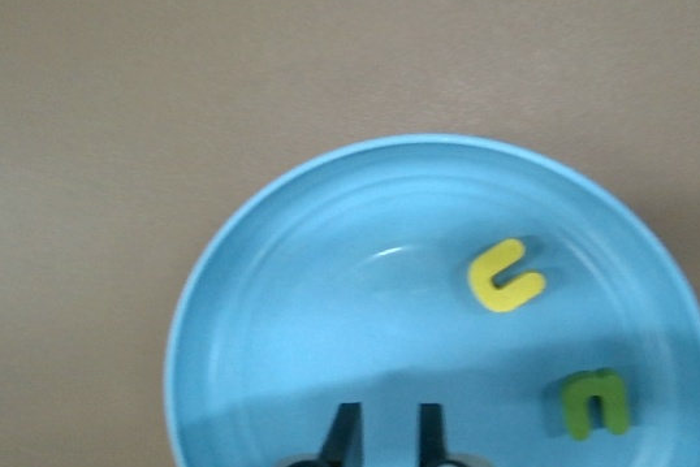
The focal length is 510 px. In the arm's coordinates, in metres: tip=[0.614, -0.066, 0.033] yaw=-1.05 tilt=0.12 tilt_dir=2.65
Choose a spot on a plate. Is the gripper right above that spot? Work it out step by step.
Plate: at (260, 315)
Spot straight below the gripper: (404, 383)
Error right in the image: about -0.056 m
Error up in the image: about 0.029 m
Image right, in the arm's axes = (cos(yaw), sin(yaw)) = (cos(-1.05), sin(-1.05)) = (0.498, -0.867)
Image up, in the arm's axes = (-sin(yaw), cos(yaw)) = (0.867, 0.498)
Move = error right * image right + error up * image up = -0.056 * (0.498, -0.867) + 0.029 * (0.867, 0.498) = (-0.003, 0.063) m
Target = tip + move = (0.614, -0.066) + (-0.003, 0.063) = (0.611, -0.003) m
Length of the move = sqrt((-0.003)^2 + 0.063^2) = 0.063 m
Lined up (within 0.02 m)? 0.063 >= 0.02, so no
